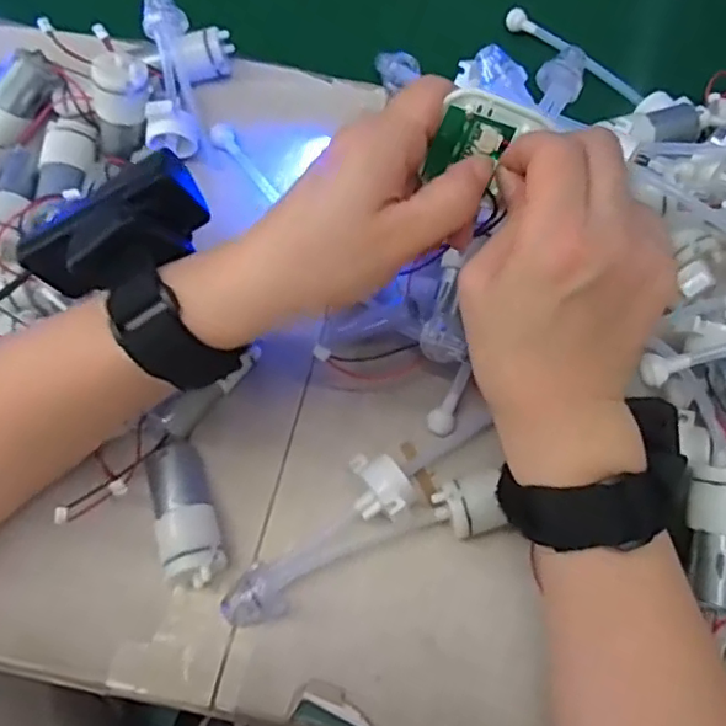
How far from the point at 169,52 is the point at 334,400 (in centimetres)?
22.7

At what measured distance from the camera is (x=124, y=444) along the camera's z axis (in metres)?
0.364

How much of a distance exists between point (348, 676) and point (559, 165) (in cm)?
23.2

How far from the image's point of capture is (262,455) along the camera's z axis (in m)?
0.366

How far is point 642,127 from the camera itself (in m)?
0.370

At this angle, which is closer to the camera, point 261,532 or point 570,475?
point 570,475

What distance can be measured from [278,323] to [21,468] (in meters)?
0.132

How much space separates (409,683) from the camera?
1.049ft

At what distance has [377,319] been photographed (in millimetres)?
364

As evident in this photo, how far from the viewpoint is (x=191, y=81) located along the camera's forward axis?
43.1cm

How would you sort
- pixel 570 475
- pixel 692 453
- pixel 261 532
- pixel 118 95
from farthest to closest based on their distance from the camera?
1. pixel 118 95
2. pixel 261 532
3. pixel 692 453
4. pixel 570 475

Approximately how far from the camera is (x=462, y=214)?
0.270m

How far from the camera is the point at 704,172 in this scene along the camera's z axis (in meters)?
0.358

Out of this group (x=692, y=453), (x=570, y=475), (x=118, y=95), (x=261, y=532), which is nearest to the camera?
(x=570, y=475)

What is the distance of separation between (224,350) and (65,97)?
0.760 ft

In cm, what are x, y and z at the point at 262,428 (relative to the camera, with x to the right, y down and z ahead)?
(-4.9, 3.2, 37.0)

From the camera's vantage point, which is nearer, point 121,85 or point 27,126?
point 121,85

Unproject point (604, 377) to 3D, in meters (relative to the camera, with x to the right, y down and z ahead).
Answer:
(0.087, 0.005, 0.248)

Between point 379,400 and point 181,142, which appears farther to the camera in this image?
point 181,142

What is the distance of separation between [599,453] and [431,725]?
144mm

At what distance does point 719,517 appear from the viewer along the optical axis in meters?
0.289

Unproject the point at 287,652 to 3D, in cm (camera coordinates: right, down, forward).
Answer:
(-3.2, 12.7, 32.9)

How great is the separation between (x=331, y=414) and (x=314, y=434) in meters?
0.014
